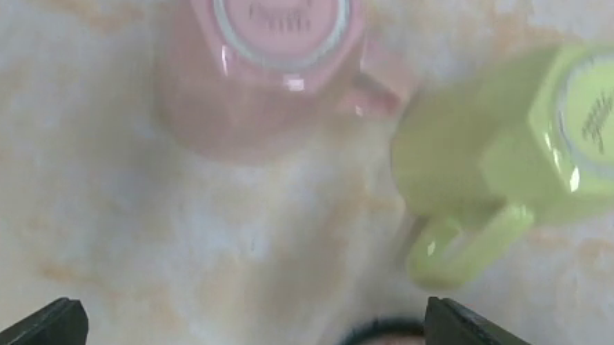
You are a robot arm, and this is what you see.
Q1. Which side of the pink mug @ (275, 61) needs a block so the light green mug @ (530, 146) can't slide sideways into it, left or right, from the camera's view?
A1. right

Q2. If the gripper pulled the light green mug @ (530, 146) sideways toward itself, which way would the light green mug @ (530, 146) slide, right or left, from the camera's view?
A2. left

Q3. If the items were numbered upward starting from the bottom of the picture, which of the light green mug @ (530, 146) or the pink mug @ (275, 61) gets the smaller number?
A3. the light green mug

